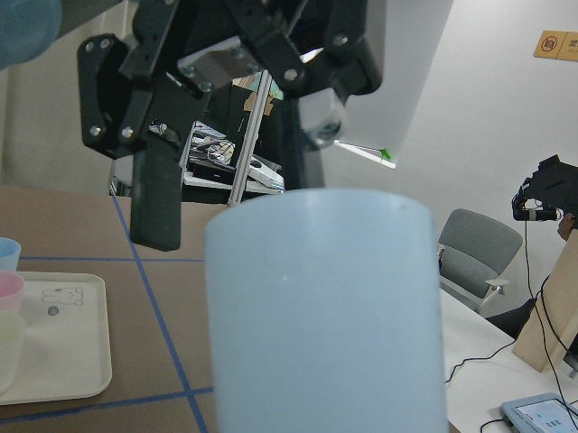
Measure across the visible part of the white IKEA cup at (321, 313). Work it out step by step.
Actual span ≈ 7.7 cm
Edges: (209, 320), (440, 307)
Span in the image = √((440 - 209)² + (320 - 307)²) = 231 px
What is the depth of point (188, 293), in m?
0.845
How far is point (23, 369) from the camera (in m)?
0.553
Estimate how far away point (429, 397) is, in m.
0.128
